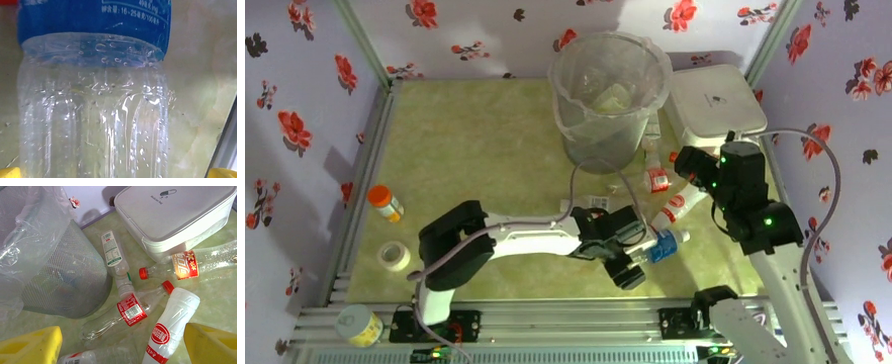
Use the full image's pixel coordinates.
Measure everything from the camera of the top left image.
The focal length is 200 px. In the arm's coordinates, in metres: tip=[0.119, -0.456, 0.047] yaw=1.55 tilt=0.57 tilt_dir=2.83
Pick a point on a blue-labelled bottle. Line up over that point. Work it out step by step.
Blue-labelled bottle: at (94, 134)
Spot straight below the gripper: (107, 155)
Gap right in the image ≈ -0.008 m
Gap up in the image ≈ 0.013 m
Image right, in the arm's axes = (cos(yaw), sin(yaw)) = (cos(1.55), sin(1.55)) = (0.021, 1.000)
Image up, in the arm's axes = (-sin(yaw), cos(yaw)) = (-1.000, 0.021)
Move = gap right * image right + gap up * image up = -0.008 * (0.021, 1.000) + 0.013 * (-1.000, 0.021) = (-0.013, -0.008) m
Goal = tip + move = (0.119, -0.456) + (-0.013, -0.008) = (0.106, -0.464) m
Length of the move = sqrt((-0.013)^2 + (-0.008)^2) = 0.015 m
Lined up to begin with (within 0.02 m)? 0.015 < 0.02, so yes
